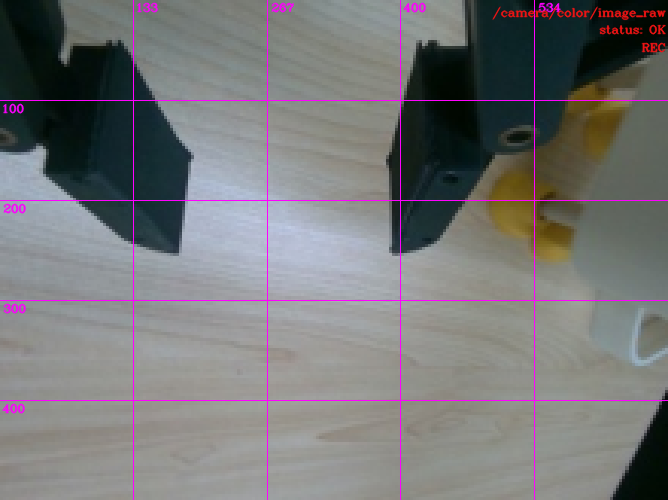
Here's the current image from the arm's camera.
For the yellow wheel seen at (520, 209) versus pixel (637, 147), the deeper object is the yellow wheel seen at (520, 209).
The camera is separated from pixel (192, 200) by 7.3 inches.
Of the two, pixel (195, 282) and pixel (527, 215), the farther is pixel (527, 215).
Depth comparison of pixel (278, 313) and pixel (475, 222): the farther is pixel (475, 222).
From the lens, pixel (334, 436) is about 10.6 inches away.
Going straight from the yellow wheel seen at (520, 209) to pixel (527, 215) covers 0.2 inches.
